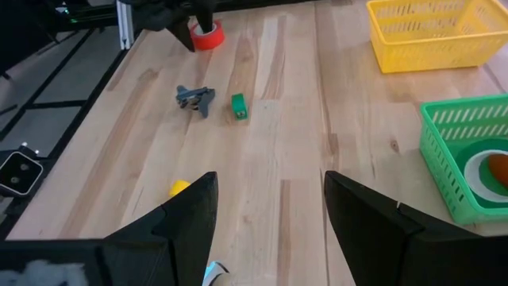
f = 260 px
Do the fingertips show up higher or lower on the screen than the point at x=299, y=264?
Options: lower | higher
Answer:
higher
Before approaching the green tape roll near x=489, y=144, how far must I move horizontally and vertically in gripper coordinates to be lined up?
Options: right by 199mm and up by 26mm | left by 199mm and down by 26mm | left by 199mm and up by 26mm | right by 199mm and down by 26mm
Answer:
right by 199mm and down by 26mm
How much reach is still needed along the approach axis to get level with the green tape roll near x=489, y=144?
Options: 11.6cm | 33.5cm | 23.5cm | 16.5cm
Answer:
11.6cm
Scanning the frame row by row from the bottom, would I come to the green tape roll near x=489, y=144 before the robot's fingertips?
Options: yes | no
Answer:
no
